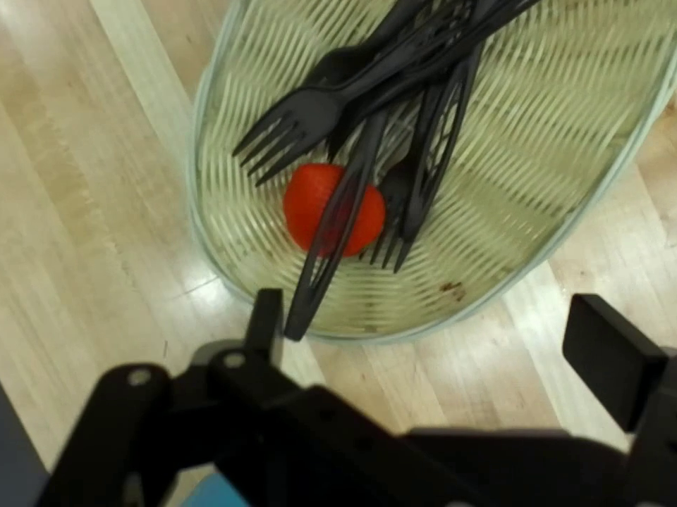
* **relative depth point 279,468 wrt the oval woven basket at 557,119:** -5 in
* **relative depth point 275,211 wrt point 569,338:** 3 in
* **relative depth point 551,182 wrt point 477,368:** -2 in
